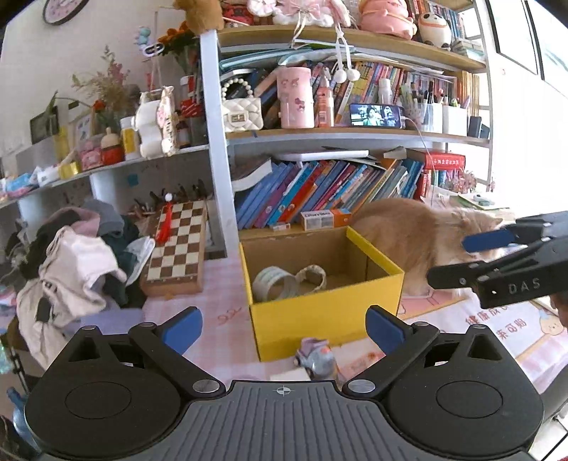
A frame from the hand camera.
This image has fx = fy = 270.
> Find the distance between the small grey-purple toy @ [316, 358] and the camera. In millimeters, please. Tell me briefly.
335 millimetres from the camera.
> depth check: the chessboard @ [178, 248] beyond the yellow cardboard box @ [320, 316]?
yep
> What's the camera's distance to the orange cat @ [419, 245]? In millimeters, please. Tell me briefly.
About 516 millimetres.
